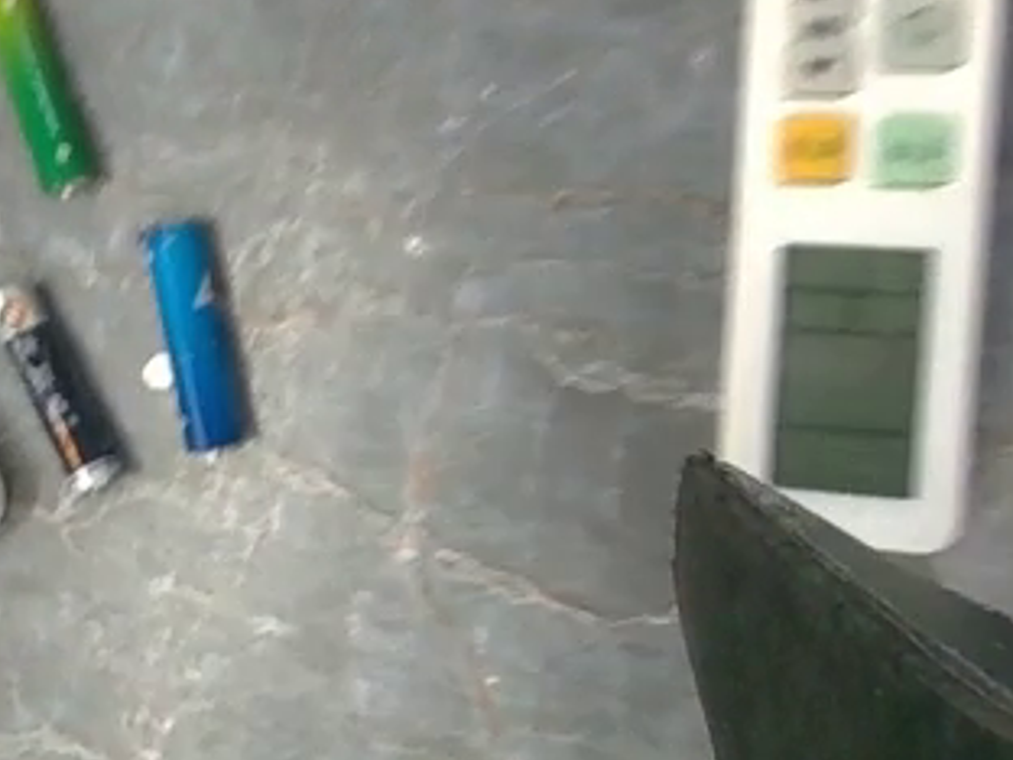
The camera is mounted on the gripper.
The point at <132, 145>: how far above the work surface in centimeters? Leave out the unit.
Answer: 0.0
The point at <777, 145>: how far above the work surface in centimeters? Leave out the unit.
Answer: 2.0
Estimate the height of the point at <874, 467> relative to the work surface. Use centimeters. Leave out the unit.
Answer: 1.8
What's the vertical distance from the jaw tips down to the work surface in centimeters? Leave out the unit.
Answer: 10.3
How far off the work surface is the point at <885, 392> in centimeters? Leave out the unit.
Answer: 1.9
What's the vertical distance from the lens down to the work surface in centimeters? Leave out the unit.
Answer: 24.4
